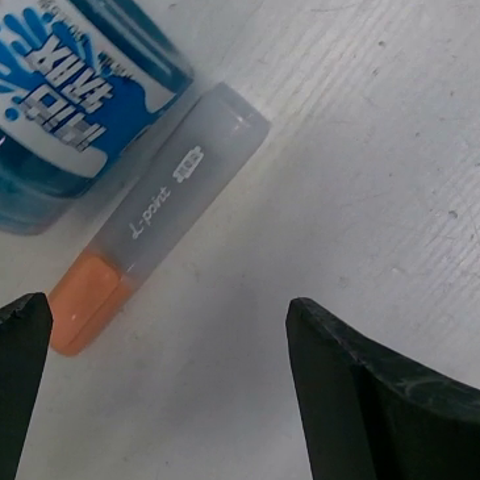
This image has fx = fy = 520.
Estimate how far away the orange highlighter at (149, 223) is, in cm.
19.4
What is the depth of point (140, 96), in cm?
13.6
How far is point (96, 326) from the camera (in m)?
0.195
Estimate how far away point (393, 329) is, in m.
0.177
